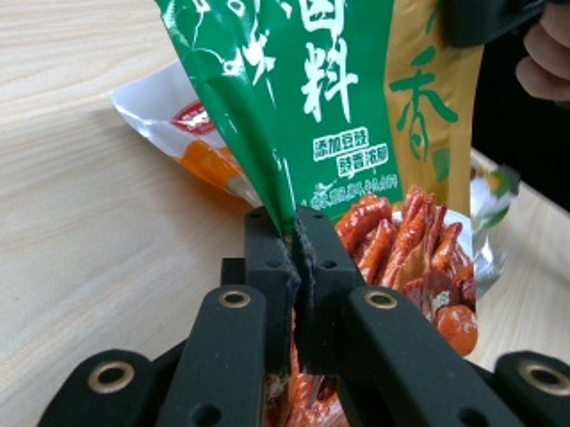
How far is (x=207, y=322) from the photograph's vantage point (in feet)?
0.21

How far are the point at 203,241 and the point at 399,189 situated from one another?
0.333 feet

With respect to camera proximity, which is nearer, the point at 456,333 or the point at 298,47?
the point at 298,47

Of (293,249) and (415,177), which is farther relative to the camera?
(415,177)

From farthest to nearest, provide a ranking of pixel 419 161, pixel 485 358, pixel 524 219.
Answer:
pixel 524 219 > pixel 485 358 > pixel 419 161

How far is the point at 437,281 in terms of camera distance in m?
0.13

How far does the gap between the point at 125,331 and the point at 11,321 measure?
42 mm

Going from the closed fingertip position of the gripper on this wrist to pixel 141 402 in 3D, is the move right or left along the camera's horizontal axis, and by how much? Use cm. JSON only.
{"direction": "left", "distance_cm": 1.9}

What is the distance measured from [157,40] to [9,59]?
4.62 inches

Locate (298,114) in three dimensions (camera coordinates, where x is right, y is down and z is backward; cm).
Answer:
(0.3, -2.7, -10.5)

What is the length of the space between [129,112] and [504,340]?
0.838 feet

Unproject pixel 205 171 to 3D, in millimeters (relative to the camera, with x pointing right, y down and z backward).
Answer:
(-41, -21, -194)

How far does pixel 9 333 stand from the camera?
0.430 feet

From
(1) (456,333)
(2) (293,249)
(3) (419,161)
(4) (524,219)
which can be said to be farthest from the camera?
(4) (524,219)

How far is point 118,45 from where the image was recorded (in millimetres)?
279

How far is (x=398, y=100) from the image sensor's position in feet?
0.44

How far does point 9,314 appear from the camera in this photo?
0.442ft

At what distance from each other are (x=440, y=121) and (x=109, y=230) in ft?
0.50

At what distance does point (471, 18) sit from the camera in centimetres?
14.5

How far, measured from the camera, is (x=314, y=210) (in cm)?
10.8

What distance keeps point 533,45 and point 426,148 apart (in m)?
0.12

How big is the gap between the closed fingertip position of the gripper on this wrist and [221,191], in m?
0.12

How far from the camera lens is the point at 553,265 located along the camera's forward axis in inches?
12.54

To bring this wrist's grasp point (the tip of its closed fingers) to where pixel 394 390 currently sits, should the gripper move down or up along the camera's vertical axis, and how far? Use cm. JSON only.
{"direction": "down", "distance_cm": 1.9}

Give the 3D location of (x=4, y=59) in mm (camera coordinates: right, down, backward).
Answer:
(-173, -95, -220)

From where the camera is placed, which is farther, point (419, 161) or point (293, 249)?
point (419, 161)

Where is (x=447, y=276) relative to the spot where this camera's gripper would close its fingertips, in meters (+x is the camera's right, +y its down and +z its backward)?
(0.053, 0.014, -0.018)
